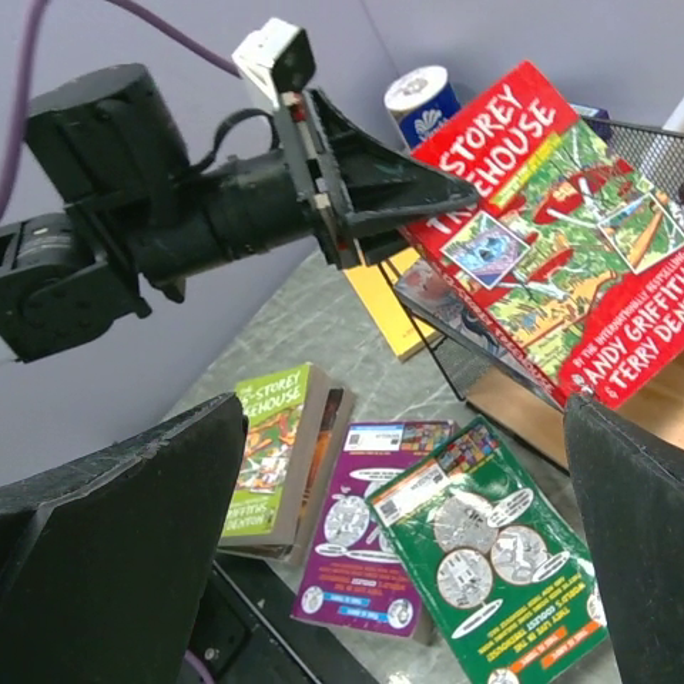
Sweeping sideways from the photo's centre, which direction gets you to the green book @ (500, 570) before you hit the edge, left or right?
right
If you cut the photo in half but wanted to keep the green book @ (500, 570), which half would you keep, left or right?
right
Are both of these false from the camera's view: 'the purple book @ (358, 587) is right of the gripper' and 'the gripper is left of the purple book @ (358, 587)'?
yes
